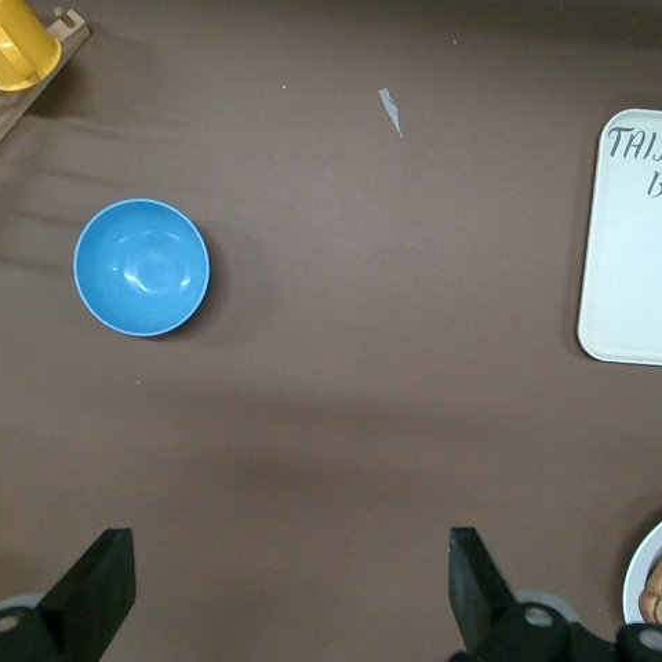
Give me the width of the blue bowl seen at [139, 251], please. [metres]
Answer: 0.133 metres.
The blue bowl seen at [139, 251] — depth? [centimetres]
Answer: 55.3 centimetres.
